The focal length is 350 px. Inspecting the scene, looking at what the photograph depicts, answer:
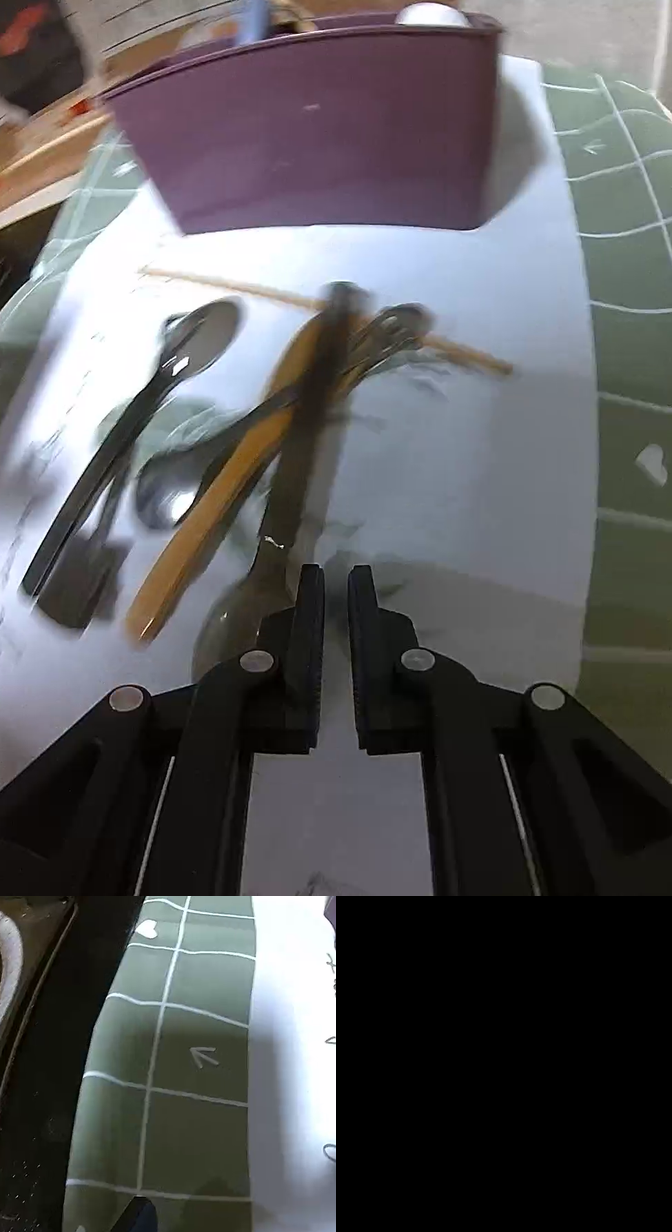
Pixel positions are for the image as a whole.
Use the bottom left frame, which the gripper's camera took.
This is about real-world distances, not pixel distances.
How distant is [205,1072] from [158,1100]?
28mm

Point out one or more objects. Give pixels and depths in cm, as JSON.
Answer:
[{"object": "cloth", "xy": [173, 1042], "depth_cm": 17.2}, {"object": "tabletop", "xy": [297, 1155], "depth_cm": 15.2}]

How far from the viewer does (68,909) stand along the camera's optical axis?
209 millimetres

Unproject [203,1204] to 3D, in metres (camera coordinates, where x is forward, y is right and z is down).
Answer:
(0.137, 0.013, 0.059)

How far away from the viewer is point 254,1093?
0.548ft

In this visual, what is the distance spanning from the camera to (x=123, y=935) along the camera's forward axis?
211mm

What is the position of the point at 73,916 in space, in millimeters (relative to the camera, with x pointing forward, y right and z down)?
(212, -68, -98)

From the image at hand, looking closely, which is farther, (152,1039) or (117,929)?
(117,929)

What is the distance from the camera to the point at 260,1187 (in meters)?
0.14

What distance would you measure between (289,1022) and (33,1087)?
143 millimetres

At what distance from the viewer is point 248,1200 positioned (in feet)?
0.46

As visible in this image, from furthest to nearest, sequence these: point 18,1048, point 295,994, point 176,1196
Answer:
point 295,994 > point 18,1048 > point 176,1196

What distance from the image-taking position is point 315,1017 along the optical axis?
0.20 m

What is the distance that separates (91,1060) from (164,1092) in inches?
1.45

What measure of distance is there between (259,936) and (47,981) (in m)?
0.14

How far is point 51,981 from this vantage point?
187 mm

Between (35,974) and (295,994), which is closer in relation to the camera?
(35,974)

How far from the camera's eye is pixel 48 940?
0.635ft
